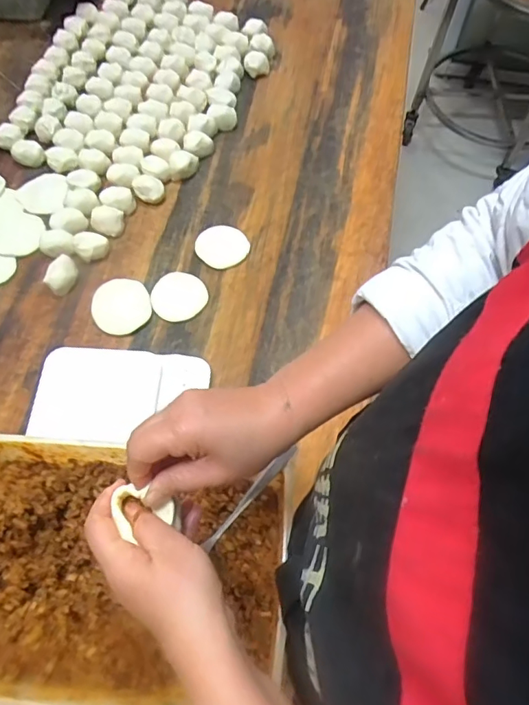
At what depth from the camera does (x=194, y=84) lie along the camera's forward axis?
0.89 m

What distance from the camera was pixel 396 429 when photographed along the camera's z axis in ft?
0.77

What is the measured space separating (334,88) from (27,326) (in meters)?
0.68

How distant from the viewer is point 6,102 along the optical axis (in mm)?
895

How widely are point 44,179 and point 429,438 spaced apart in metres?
0.79

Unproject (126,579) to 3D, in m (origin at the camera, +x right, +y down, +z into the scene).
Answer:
(-0.085, 0.140, 0.314)

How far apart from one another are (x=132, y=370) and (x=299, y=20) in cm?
85.6

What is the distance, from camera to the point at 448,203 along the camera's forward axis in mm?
1849

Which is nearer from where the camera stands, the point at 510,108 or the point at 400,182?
the point at 400,182

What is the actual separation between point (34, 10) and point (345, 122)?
2.161ft

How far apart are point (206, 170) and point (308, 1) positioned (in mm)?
534

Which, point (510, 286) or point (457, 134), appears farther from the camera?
point (457, 134)

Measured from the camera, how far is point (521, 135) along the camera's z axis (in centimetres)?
233.6

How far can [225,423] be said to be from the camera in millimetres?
336

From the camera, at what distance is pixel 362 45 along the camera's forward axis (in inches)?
40.46

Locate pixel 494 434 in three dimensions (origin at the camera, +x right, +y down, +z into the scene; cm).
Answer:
(8.1, 2.9, 18.0)

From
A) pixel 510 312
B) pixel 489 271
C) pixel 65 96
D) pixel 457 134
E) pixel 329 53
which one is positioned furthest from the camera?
pixel 457 134

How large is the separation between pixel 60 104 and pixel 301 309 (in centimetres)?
55.8

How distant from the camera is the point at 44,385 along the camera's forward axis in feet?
1.97

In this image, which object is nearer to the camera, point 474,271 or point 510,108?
point 474,271

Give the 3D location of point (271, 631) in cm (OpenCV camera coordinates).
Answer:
(0.6, 25.6, 46.8)

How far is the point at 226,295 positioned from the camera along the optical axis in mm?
711

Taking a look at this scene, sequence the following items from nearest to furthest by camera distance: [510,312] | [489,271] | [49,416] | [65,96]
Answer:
[510,312], [489,271], [49,416], [65,96]
